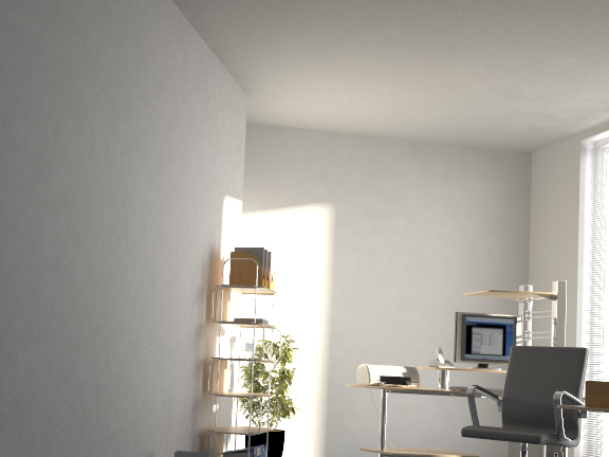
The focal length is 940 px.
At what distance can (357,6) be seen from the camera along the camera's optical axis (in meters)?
5.71

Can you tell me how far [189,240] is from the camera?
6.08m

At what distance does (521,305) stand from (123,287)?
3.70 m

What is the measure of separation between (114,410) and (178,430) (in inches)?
45.5

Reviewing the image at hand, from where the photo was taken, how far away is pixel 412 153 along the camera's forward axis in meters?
8.88

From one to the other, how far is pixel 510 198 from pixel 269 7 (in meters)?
4.13

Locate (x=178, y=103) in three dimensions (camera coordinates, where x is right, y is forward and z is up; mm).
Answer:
(-782, 5811, 772)

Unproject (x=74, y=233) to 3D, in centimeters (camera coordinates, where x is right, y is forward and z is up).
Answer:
(-106, 427, -2)

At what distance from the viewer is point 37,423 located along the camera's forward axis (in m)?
3.89

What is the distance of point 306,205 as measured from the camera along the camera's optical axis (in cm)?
851

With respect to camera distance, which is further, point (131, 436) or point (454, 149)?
point (454, 149)

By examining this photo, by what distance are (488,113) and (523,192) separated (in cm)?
148

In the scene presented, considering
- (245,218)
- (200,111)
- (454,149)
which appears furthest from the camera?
(454,149)

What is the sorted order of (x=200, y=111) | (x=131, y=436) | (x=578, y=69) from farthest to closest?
1. (x=578, y=69)
2. (x=200, y=111)
3. (x=131, y=436)

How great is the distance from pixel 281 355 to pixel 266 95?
6.87 feet

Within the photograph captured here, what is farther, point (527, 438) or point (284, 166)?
point (284, 166)

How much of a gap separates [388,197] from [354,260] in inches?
26.8

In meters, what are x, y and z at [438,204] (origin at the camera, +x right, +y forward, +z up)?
(1.24, 8.89, 0.21)

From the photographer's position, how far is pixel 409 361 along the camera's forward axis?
861 centimetres

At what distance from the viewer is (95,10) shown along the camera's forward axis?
4511mm

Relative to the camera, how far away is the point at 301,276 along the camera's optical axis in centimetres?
841

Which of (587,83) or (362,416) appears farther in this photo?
(362,416)

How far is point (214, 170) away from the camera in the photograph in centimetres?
665
